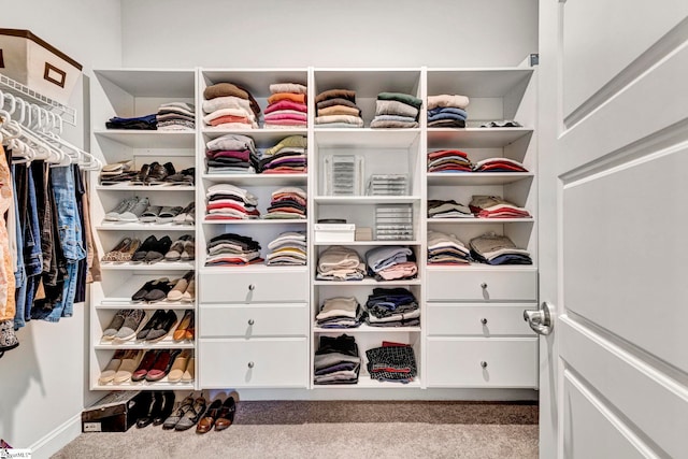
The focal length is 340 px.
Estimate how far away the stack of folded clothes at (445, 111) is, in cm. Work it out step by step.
Endpoints: (426, 104), (469, 104)
Actual size ≈ 24.8 cm
Size in the image = 469 - 426 = 43 px
Distance = focal length · actual size / size in the image = 340 · 24.8 / 43 = 196.1 cm
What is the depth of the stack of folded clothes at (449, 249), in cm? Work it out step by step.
Endpoints: (426, 250), (469, 250)
Actual size ≈ 25.0 cm
Size in the image = 469 - 426 = 43 px
Distance = focal length · actual size / size in the image = 340 · 25.0 / 43 = 197.7 cm
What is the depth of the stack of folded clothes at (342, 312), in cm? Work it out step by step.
Endpoints: (316, 314), (363, 314)
Actual size ≈ 27.1 cm
Size in the image = 363 - 316 = 47 px
Distance = focal length · actual size / size in the image = 340 · 27.1 / 47 = 196.0 cm
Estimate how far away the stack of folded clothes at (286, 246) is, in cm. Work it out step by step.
Endpoints: (267, 248), (307, 248)
Actual size ≈ 23.0 cm
Size in the image = 307 - 267 = 40 px
Distance = focal length · actual size / size in the image = 340 · 23.0 / 40 = 195.5 cm
